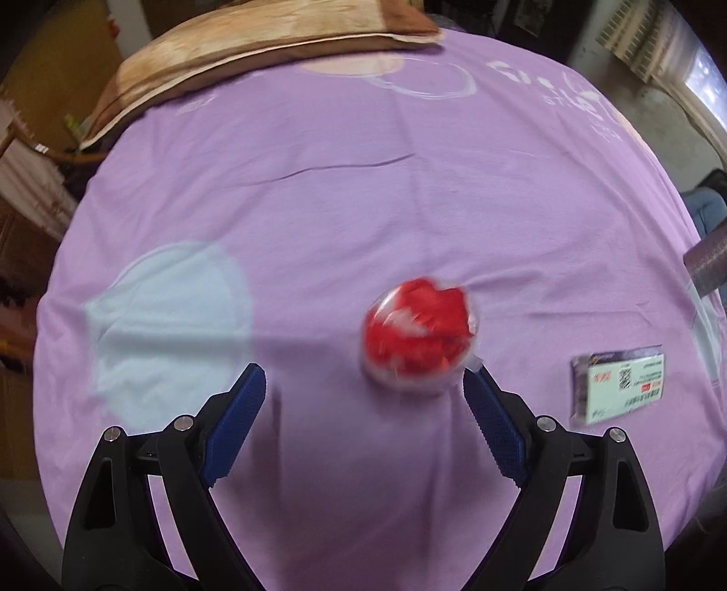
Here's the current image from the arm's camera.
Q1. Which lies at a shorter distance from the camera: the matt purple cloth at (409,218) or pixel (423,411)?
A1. Pixel (423,411)

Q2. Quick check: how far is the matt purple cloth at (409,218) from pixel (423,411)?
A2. 12.0 cm

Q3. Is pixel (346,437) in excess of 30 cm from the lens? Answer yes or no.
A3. No

